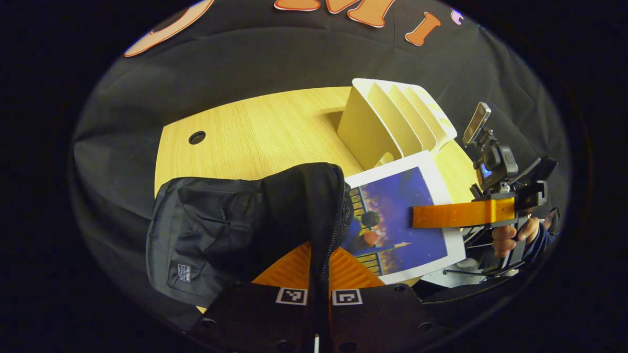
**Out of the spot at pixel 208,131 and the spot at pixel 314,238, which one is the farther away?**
spot at pixel 208,131

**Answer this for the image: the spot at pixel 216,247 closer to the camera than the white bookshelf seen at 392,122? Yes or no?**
yes

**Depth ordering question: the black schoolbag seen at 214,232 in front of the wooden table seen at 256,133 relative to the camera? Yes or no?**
yes

